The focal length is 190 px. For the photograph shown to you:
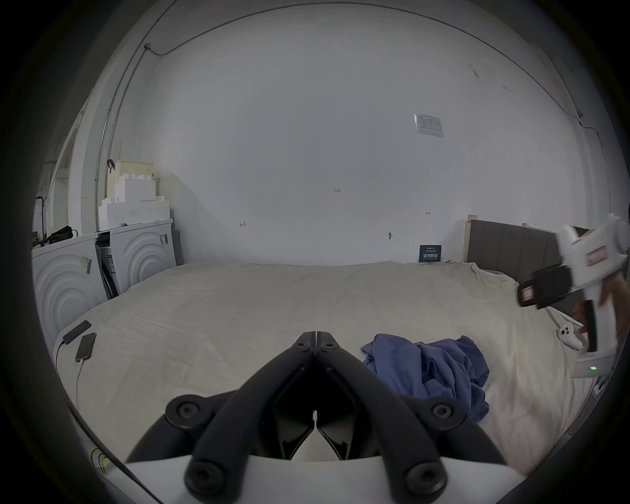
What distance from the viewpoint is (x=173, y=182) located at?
1186 mm

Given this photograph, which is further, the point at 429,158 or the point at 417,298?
the point at 429,158

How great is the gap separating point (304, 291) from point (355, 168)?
80.4 cm

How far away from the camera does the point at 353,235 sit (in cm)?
115.2

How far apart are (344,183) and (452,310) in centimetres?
90.7

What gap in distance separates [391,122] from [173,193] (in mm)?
1736

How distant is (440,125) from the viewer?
0.915 m

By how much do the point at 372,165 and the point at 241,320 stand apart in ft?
3.578

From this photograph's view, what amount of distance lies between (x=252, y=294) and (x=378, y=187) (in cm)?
93.6

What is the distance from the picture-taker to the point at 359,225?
1.136 meters

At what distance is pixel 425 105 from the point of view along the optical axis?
0.892 m

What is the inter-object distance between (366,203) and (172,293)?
1158 mm

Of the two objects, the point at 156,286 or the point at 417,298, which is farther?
the point at 156,286

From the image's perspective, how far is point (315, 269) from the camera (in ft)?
3.383

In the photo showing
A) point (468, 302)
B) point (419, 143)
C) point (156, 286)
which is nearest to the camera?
point (468, 302)

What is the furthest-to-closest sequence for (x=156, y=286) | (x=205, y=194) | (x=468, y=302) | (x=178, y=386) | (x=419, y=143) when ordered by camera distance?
1. (x=205, y=194)
2. (x=419, y=143)
3. (x=156, y=286)
4. (x=468, y=302)
5. (x=178, y=386)

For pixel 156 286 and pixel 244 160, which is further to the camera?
pixel 244 160

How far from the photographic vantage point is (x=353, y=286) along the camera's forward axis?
2.538ft

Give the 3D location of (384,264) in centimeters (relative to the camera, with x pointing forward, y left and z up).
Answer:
(107.3, -41.5, -7.4)

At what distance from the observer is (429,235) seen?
1.101m

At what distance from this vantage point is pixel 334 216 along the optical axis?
1140 mm

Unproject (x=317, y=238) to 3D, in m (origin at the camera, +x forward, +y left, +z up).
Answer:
(1.177, -0.014, 0.093)

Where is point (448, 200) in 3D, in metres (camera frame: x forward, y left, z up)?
(1.034, -0.912, 0.357)
